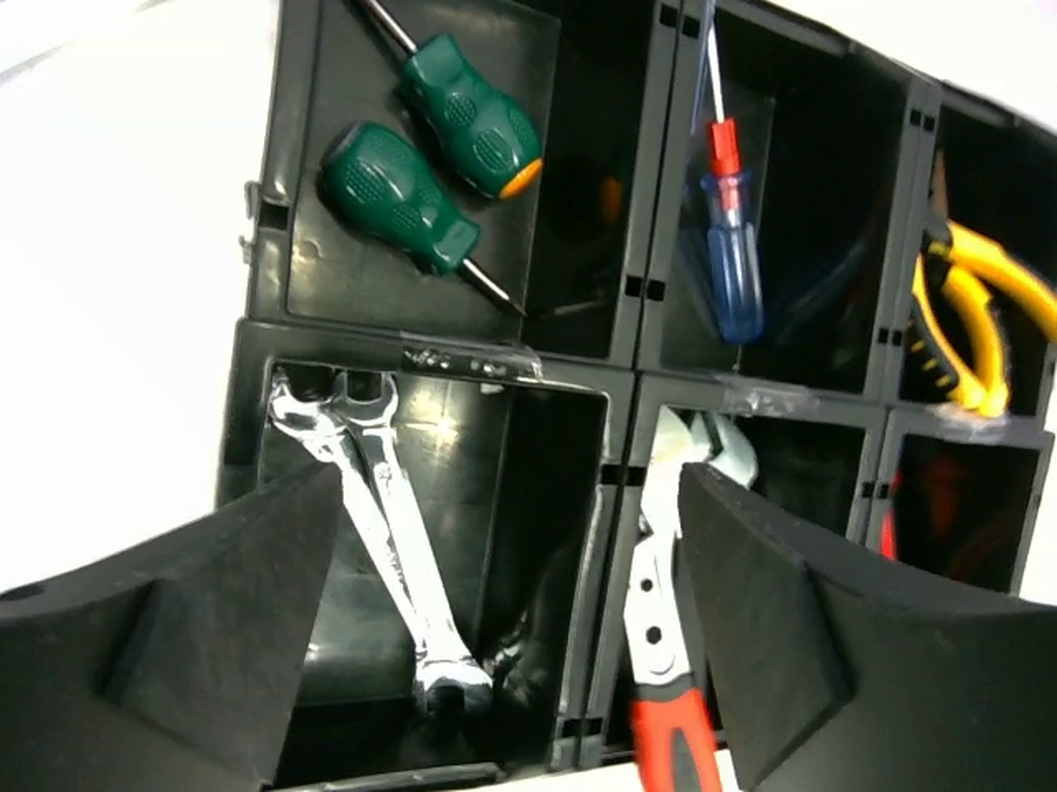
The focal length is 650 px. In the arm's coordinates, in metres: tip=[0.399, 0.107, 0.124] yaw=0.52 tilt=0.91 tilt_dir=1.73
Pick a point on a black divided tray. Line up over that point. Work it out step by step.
Black divided tray: at (638, 373)
Going straight down, the gripper lands at: (397, 431)
Error right in the image ≈ 0.063 m
Error up in the image ≈ 0.023 m
Image right, in the arm's axes = (cos(yaw), sin(yaw)) = (cos(0.52), sin(0.52)) = (0.868, 0.497)
Image up, in the arm's axes = (-sin(yaw), cos(yaw)) = (-0.497, 0.868)
Move = error right × image right + error up × image up = 0.063 × (0.868, 0.497) + 0.023 × (-0.497, 0.868) = (0.043, 0.051) m
Target = tip + move = (0.399, 0.107) + (0.043, 0.051) = (0.442, 0.158) m
Length of the move = √(0.043² + 0.051²) = 0.067 m
Lined up already (within 0.02 m)? 0.067 ≥ 0.02, so no
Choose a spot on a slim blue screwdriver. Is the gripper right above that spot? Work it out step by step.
Slim blue screwdriver: at (729, 249)
Going straight down, the gripper lands at: (397, 431)
Error right in the image ≈ 0.145 m
Error up in the image ≈ 0.077 m
Image right, in the arm's axes = (cos(yaw), sin(yaw)) = (cos(0.52), sin(0.52)) = (0.868, 0.497)
Image up, in the arm's axes = (-sin(yaw), cos(yaw)) = (-0.497, 0.868)
Move = error right × image right + error up × image up = 0.145 × (0.868, 0.497) + 0.077 × (-0.497, 0.868) = (0.088, 0.139) m
Target = tip + move = (0.399, 0.107) + (0.088, 0.139) = (0.487, 0.246) m
Length of the move = √(0.088² + 0.139²) = 0.165 m
Lined up (within 0.02 m)? 0.165 ≥ 0.02, so no
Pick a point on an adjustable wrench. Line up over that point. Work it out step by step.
Adjustable wrench: at (669, 659)
Going straight down, the gripper lands at: (397, 431)
Error right in the image ≈ 0.099 m
Error up in the image ≈ -0.095 m
Image right, in the arm's axes = (cos(yaw), sin(yaw)) = (cos(0.52), sin(0.52)) = (0.868, 0.497)
Image up, in the arm's axes = (-sin(yaw), cos(yaw)) = (-0.497, 0.868)
Move = error right × image right + error up × image up = 0.099 × (0.868, 0.497) + (-0.095) × (-0.497, 0.868) = (0.133, -0.033) m
Target = tip + move = (0.399, 0.107) + (0.133, -0.033) = (0.532, 0.074) m
Length of the move = √(0.133² + (-0.033)²) = 0.137 m
Lined up already (within 0.02 m)? 0.137 ≥ 0.02, so no
